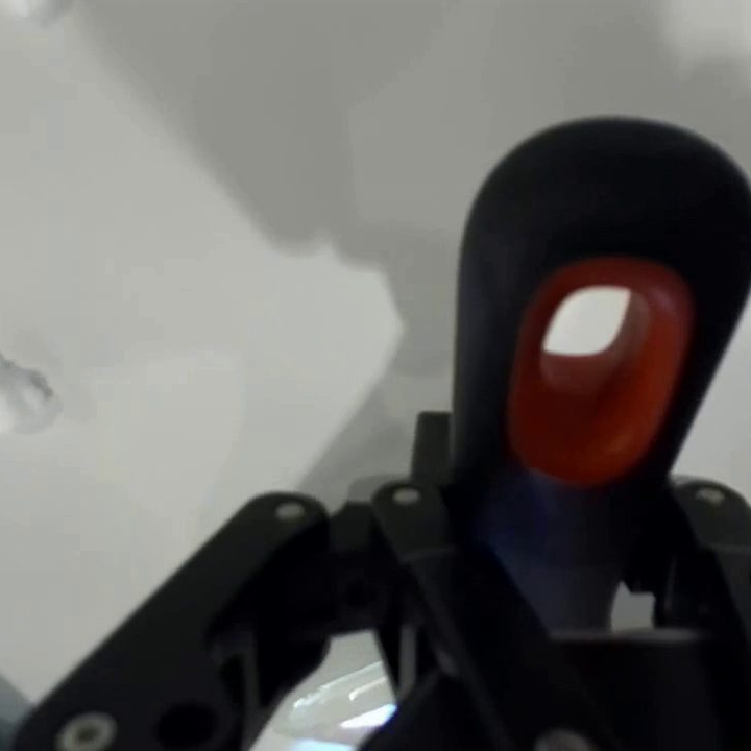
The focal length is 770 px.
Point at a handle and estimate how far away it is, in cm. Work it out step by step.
Pixel: (616, 204)
Endpoints: (458, 300), (740, 313)
Apparent size = sqrt((740 - 458)^2 + (313 - 300)^2) = 282 px
Physical size: about 3.7 cm
Distance from the camera = focal length * physical size / apparent size = 770 * 3.7 / 282 = 10.1 cm
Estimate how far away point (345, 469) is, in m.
0.232
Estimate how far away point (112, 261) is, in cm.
20.8
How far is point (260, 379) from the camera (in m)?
0.220
